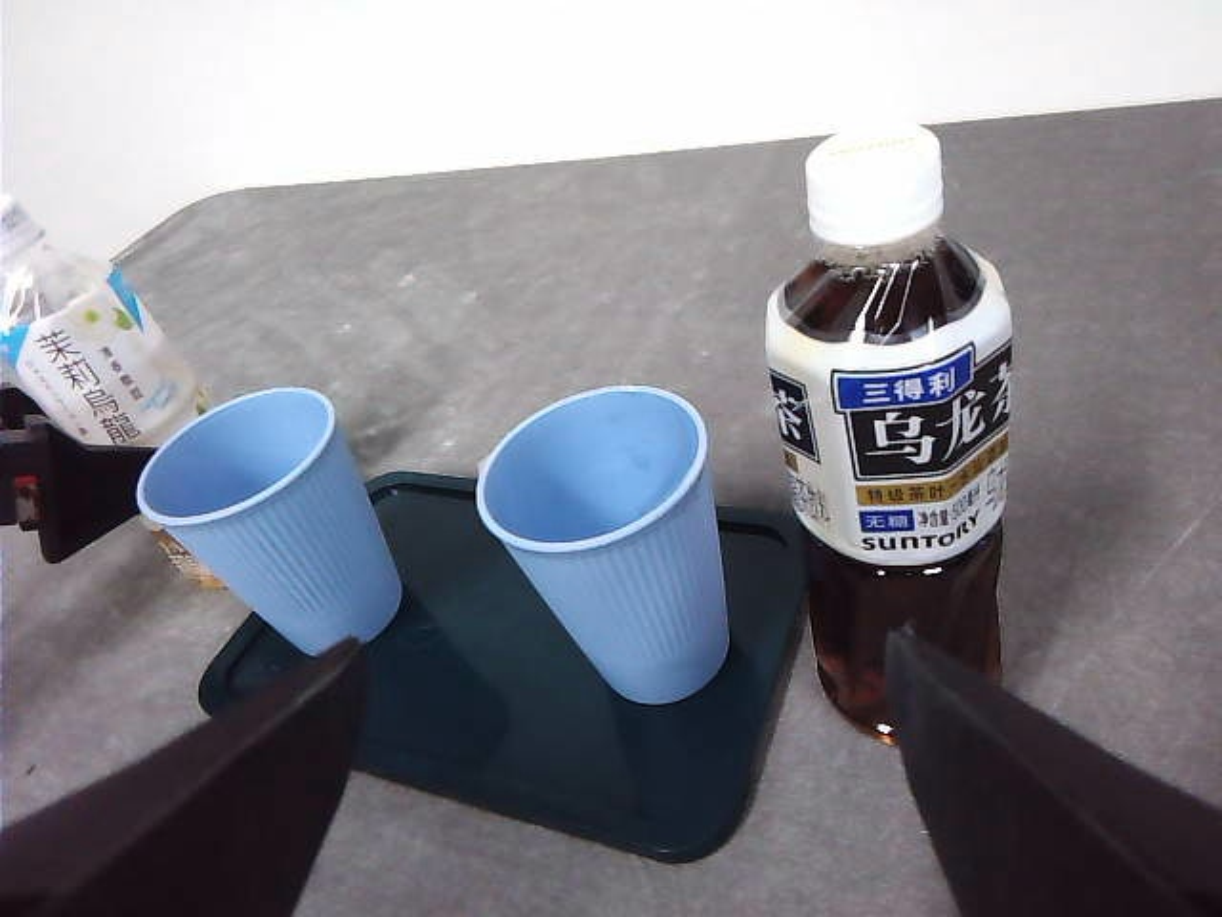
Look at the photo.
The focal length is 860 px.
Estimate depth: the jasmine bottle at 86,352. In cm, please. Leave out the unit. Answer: 35.4
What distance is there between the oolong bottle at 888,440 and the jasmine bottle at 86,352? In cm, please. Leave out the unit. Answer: 32.0
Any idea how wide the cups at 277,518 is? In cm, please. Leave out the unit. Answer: 7.2
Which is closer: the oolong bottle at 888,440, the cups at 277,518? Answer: oolong bottle
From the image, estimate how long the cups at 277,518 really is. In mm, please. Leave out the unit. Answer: 119
